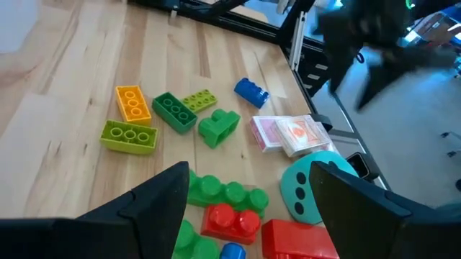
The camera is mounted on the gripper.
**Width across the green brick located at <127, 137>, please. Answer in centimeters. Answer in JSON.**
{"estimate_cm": 3.7}

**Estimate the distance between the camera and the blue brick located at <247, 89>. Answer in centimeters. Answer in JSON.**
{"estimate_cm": 45.2}

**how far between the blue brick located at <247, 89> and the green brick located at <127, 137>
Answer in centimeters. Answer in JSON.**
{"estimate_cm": 24.6}

